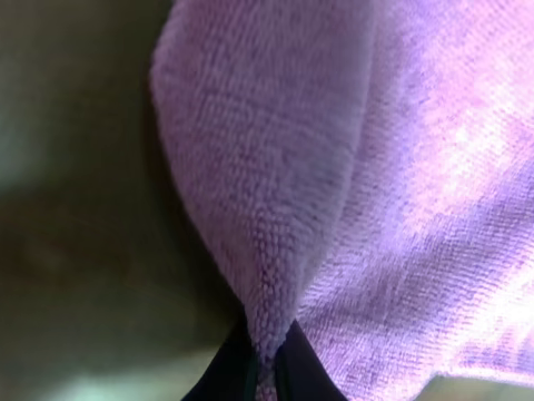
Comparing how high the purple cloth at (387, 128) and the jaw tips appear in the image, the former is higher.
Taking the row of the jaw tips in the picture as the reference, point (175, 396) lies below it.
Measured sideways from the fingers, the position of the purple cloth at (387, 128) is 3.7 centimetres to the right.
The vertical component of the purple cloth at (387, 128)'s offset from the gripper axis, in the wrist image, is 4.5 centimetres up.
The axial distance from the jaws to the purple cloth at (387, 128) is 3.4 centimetres.
